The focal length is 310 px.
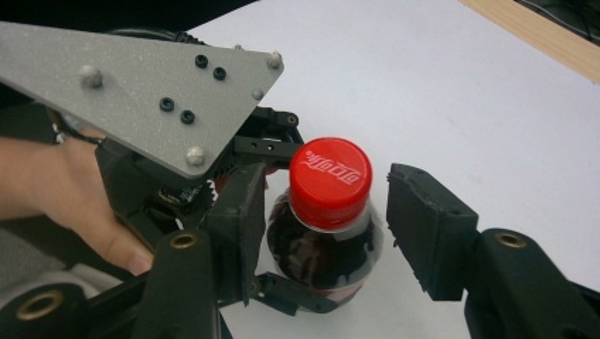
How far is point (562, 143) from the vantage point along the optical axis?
32.8 cm

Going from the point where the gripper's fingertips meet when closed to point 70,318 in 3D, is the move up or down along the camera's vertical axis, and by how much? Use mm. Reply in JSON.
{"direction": "down", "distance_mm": 17}

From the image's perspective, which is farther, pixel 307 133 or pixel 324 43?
pixel 324 43

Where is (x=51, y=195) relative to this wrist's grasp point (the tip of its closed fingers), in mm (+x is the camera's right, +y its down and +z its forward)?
(-149, 6, 60)

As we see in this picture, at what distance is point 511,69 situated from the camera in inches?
15.18

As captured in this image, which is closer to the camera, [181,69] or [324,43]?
[181,69]

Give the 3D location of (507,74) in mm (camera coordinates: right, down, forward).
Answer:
(262, -121, 382)

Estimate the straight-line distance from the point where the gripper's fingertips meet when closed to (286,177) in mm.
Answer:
208

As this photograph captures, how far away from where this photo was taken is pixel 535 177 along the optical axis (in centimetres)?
31.0

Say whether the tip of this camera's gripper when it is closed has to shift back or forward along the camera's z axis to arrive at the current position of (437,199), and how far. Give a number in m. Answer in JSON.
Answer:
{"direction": "back", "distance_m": 0.032}

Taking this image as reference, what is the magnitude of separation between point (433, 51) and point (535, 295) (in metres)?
0.423

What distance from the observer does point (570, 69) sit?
382 mm

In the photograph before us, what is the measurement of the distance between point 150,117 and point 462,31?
1.525 feet

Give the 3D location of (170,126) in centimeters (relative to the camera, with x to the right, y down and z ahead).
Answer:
(-4.1, -1.4, 9.8)

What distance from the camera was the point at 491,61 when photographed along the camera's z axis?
0.395 metres

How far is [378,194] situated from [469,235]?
0.781ft

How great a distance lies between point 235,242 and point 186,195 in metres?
0.085

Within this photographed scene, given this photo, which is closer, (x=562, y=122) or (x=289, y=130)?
(x=289, y=130)

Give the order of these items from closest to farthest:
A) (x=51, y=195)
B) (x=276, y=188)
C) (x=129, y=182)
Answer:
(x=129, y=182) → (x=51, y=195) → (x=276, y=188)

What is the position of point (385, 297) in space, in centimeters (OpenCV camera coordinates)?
(7.4, 10.9, 26.1)

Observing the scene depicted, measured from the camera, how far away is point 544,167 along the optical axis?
315 millimetres

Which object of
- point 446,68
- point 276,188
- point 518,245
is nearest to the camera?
point 518,245

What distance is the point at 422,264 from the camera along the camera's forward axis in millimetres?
83

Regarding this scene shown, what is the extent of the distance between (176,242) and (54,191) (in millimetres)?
152

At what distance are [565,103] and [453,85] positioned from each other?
0.409 ft

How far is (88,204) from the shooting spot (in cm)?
16.4

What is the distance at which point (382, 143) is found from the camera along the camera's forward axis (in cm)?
33.9
